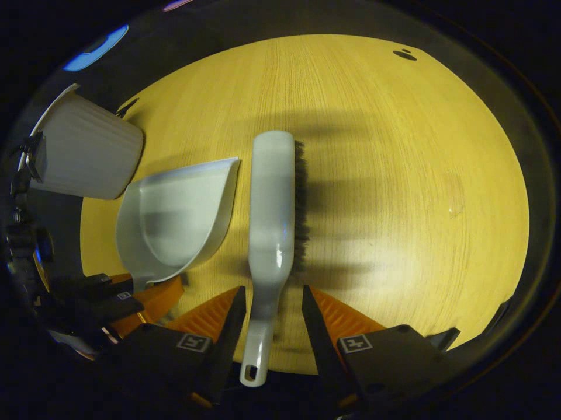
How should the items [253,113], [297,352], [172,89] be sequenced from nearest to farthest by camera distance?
[297,352] → [253,113] → [172,89]

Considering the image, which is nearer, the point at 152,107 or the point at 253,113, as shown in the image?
the point at 253,113

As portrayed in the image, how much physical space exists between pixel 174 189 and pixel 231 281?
15.8cm

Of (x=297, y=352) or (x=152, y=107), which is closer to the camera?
(x=297, y=352)

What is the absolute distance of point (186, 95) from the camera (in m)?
0.267

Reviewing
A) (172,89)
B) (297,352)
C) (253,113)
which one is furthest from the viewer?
(172,89)

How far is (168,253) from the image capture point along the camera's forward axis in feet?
0.705

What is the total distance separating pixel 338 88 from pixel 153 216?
33.0 cm

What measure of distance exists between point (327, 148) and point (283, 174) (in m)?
0.067

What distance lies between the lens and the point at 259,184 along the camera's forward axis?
0.498 feet

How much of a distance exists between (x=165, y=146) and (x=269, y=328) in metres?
0.324

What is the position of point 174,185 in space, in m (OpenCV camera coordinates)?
(-0.146, -0.039, 0.227)

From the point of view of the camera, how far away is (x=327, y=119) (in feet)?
0.608

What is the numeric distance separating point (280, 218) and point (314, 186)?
0.189 ft

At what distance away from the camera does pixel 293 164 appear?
159 millimetres

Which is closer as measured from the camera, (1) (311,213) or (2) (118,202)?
(1) (311,213)

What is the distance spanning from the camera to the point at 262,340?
12.8 centimetres

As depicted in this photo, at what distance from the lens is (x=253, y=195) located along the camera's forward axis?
0.153 metres

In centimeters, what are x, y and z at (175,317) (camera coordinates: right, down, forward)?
(-15.6, 18.1, 20.2)

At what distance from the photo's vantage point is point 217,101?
237 mm

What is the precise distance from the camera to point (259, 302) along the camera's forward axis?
0.443ft

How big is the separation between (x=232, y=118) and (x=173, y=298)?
10.64 inches

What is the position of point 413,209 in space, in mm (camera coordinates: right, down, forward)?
(130, -2, 149)
